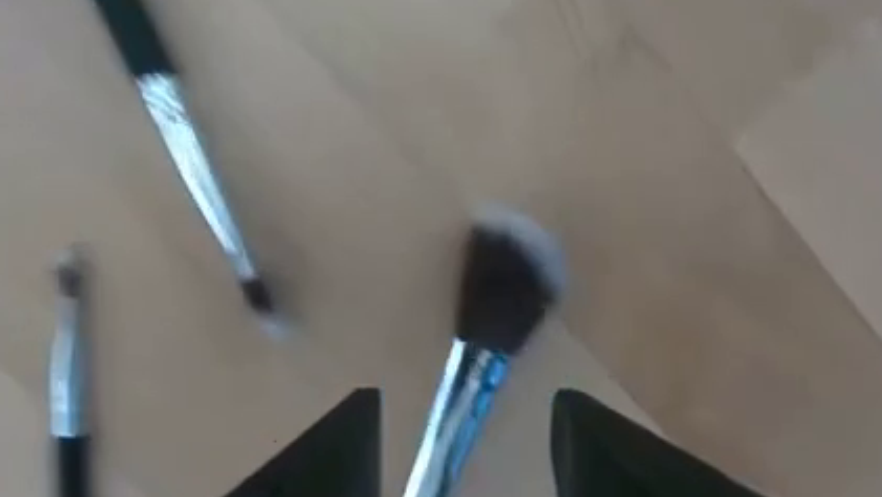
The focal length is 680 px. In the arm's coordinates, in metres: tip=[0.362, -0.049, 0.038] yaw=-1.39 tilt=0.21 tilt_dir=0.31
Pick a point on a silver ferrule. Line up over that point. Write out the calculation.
Silver ferrule: pixel (478, 368)
Going straight down, the gripper lands at: (463, 383)
Offset right in the image ≈ 0.004 m
Offset up in the image ≈ 0.003 m
Image right, in the arm's axes = (cos(yaw), sin(yaw)) = (cos(-1.39), sin(-1.39)) = (0.180, -0.984)
Image up, in the arm's axes = (-sin(yaw), cos(yaw)) = (0.984, 0.180)
Move = offset right · image right + offset up · image up = 0.004 · (0.180, -0.984) + 0.003 · (0.984, 0.180) = (0.004, -0.003) m
Target = tip + move = (0.362, -0.049) + (0.004, -0.003) = (0.366, -0.052) m
Length of the move = √(0.004² + (-0.003)²) = 0.005 m
Lined up to begin with (within 0.02 m)? 0.005 < 0.02, so yes
